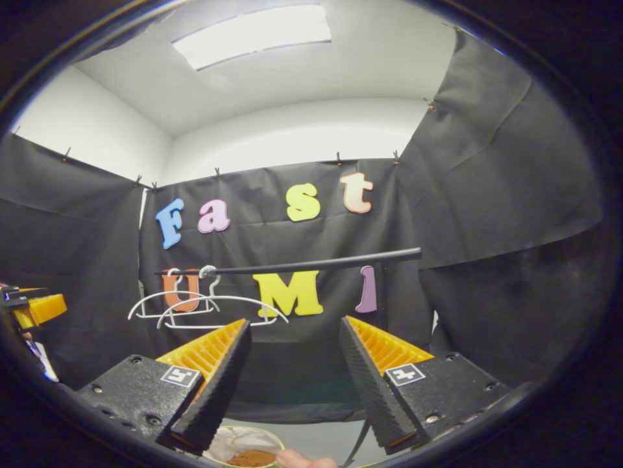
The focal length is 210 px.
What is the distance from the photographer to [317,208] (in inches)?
46.67

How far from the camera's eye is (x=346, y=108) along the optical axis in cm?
187.2

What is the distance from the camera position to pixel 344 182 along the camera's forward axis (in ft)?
4.052

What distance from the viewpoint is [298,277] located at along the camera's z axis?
1052 millimetres

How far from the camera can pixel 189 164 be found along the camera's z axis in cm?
168.4

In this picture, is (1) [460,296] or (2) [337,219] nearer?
(1) [460,296]

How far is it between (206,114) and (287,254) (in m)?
1.987

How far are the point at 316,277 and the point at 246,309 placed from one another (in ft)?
1.347

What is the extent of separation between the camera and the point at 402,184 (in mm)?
1215

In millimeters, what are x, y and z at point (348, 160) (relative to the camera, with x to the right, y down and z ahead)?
(249, -548, 1292)

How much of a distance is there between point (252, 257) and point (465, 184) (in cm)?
109.5

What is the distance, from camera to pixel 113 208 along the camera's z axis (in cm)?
84.0

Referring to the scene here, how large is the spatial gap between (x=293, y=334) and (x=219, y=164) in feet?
5.387

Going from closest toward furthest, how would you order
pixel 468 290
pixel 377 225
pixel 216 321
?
pixel 468 290 < pixel 216 321 < pixel 377 225

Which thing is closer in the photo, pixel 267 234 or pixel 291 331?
pixel 291 331

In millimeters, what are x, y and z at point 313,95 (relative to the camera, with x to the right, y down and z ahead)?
(62, -1725, 1841)

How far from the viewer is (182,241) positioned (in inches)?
43.18
